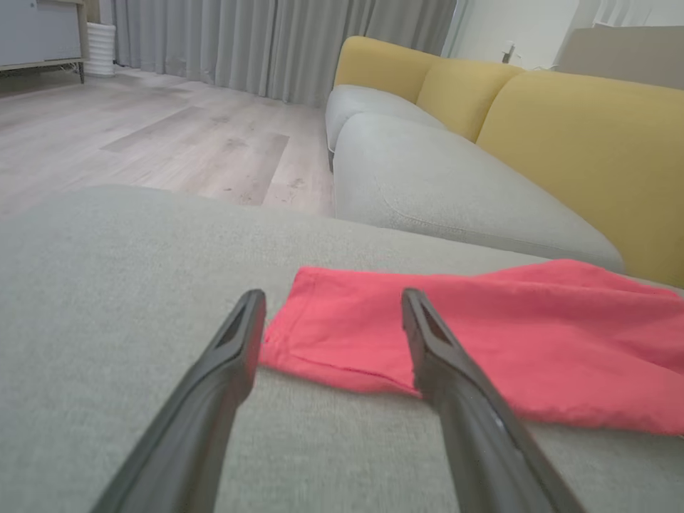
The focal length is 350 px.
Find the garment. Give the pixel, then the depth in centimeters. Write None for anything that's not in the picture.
(516, 321), 29.8 centimeters
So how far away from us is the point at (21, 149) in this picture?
About 125.1 centimeters
